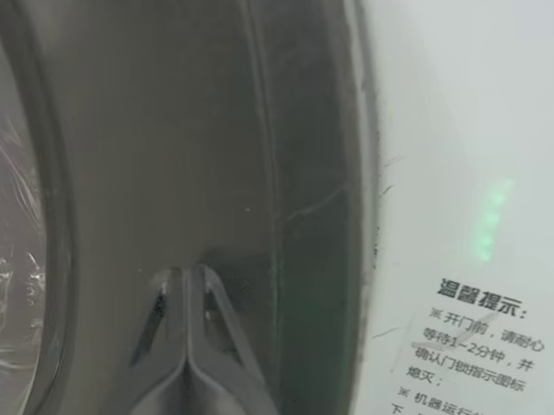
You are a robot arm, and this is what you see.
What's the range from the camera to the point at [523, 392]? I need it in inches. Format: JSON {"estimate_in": 7.5}
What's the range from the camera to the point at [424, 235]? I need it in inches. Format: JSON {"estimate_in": 7.6}
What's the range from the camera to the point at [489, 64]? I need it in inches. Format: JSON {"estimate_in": 6.8}
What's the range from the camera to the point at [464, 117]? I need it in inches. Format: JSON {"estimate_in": 7.1}
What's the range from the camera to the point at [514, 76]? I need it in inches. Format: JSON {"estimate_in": 6.7}
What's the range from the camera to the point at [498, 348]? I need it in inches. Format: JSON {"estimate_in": 7.6}
